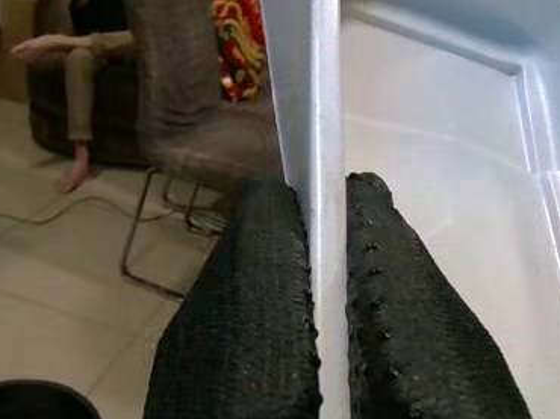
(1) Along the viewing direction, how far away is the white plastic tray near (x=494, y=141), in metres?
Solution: About 0.172 metres
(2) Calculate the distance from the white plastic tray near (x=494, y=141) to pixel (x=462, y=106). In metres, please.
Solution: About 0.013 metres
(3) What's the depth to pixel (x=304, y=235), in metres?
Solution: About 0.075 metres
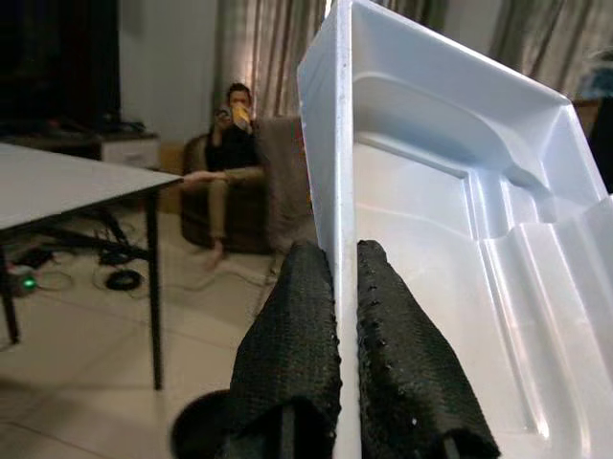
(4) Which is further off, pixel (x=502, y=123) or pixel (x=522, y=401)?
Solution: Pixel (x=502, y=123)
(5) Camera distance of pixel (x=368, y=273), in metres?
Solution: About 0.074 metres
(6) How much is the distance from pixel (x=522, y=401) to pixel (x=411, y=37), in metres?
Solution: About 0.140 metres
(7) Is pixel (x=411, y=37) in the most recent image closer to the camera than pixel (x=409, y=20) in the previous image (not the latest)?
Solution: Yes
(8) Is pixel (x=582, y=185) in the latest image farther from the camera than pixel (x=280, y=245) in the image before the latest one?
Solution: Yes
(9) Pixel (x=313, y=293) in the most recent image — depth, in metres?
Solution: About 0.067 metres
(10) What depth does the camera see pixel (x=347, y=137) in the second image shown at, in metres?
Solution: About 0.091 metres
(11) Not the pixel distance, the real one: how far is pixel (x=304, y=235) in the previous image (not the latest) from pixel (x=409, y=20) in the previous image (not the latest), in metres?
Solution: About 0.115 metres
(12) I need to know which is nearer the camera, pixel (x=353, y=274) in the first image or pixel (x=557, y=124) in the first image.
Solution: Pixel (x=353, y=274) in the first image
